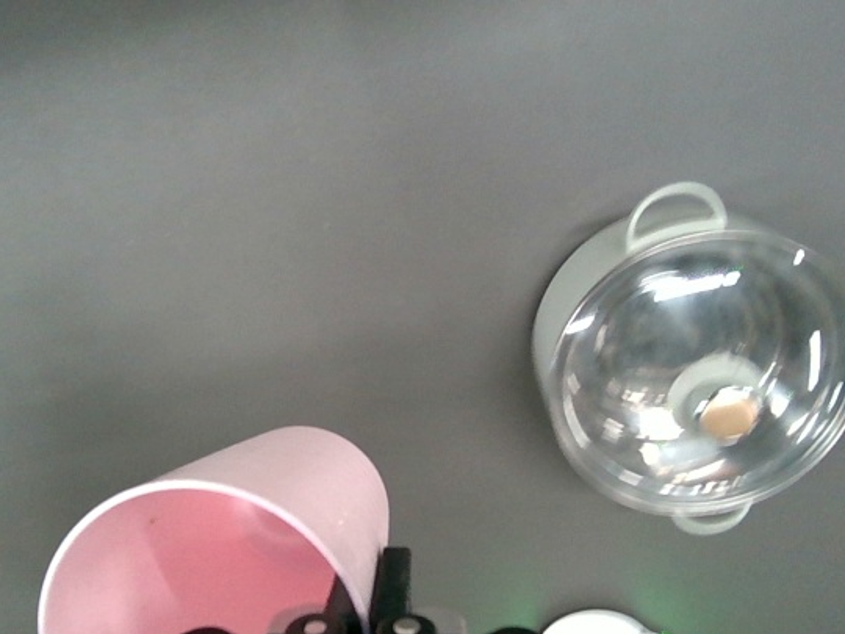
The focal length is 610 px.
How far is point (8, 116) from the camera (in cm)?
57.5
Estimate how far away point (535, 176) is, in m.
0.549
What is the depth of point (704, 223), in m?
0.447
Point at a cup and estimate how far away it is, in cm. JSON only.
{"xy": [237, 543], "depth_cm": 19.5}
